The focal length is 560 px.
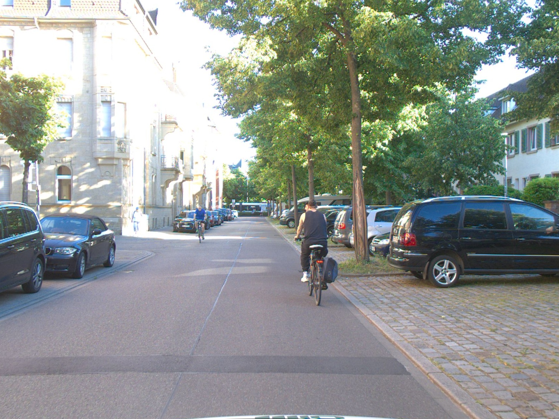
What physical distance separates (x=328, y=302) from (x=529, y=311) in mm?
3104

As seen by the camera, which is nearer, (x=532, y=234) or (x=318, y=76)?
(x=532, y=234)

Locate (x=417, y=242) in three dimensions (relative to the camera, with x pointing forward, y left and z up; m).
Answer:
(11.39, -2.77, -0.64)

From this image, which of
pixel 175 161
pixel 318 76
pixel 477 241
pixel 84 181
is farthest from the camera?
pixel 175 161

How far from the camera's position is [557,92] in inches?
509

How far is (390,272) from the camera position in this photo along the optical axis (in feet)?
43.9

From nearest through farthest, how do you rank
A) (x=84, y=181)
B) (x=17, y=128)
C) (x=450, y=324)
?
(x=450, y=324) → (x=17, y=128) → (x=84, y=181)

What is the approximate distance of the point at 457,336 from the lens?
688 cm

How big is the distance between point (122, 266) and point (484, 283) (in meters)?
9.63

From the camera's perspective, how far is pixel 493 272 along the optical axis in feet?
36.8

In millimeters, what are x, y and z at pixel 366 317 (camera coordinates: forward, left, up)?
(8426, -1292, -1527)

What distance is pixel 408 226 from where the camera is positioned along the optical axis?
37.8 ft

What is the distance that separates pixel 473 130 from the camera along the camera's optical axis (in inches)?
878

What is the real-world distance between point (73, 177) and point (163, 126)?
12.7 m

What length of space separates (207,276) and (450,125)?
1538 cm

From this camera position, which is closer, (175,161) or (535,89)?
(535,89)

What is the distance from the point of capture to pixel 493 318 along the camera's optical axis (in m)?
8.04

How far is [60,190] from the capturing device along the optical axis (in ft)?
109

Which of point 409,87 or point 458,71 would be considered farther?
point 409,87

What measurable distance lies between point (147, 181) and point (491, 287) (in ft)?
102

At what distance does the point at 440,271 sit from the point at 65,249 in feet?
27.0

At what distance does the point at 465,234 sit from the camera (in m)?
11.4

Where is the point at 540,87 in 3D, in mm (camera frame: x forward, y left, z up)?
(12852, -5897, 2633)
